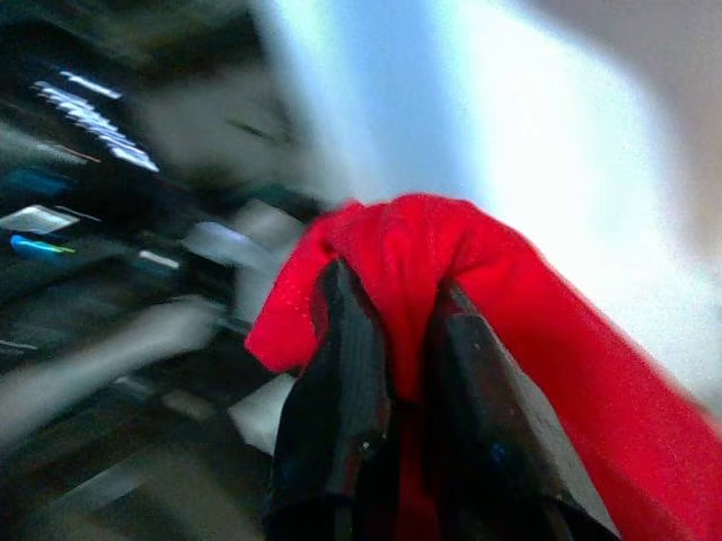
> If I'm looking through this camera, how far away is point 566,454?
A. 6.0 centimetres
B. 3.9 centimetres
A
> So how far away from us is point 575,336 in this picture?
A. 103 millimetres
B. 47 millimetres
A
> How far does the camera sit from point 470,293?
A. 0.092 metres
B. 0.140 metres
A
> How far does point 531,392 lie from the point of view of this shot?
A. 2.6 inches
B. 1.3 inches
A
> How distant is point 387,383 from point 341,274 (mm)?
22 millimetres
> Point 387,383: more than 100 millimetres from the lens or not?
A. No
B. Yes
A
